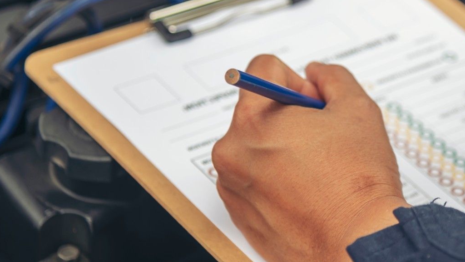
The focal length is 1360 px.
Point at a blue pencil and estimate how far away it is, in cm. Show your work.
Pixel: (271, 90)
Edges: (225, 74), (324, 107)
Apparent size = sqrt((324 - 225)^2 + (107 - 74)^2) = 104 px
Physical size: about 5.7 cm
Depth = focal length * physical size / apparent size = 1360 * 5.7 / 104 = 74.5 cm
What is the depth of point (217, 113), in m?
0.811
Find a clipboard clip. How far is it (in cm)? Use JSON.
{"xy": [229, 7], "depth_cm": 88.4}
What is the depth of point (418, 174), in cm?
79.8
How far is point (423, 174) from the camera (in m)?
0.799
